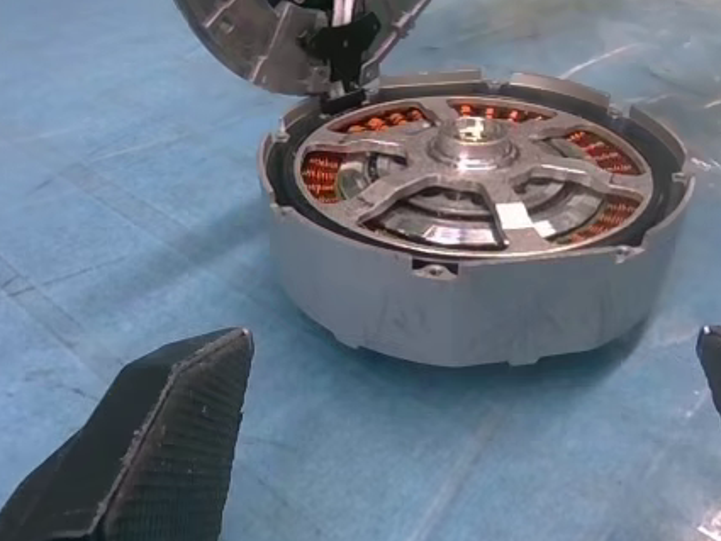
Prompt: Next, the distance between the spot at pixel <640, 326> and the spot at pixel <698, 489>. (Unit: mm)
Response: 44 mm.

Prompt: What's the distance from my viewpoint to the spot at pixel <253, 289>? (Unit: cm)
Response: 16.2 cm.

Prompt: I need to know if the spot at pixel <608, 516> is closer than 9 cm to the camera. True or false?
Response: False.

